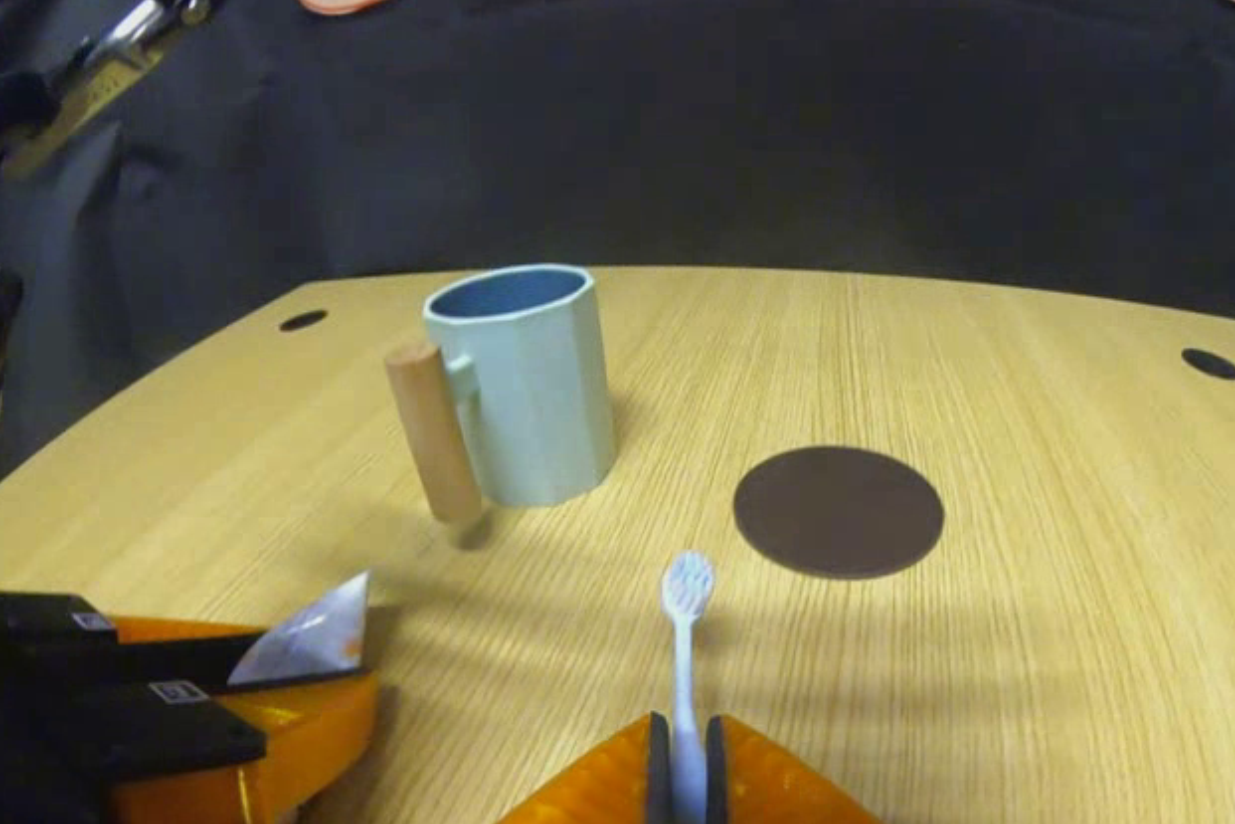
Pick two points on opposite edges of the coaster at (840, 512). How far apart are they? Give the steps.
Actual size ≈ 9.2 cm
Edge pixels: (734, 513), (943, 513)
Apparent size = 943 - 734 = 209 px
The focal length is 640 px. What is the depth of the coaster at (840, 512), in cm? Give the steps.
Depth = focal length * actual size / apparent size = 640 * 9.2 / 209 = 28.2 cm
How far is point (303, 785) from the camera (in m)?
0.128
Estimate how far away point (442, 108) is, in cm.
53.2
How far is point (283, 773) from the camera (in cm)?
12.0
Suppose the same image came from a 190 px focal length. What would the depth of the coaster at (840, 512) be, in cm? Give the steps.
Depth = focal length * actual size / apparent size = 190 * 9.2 / 209 = 8.4 cm
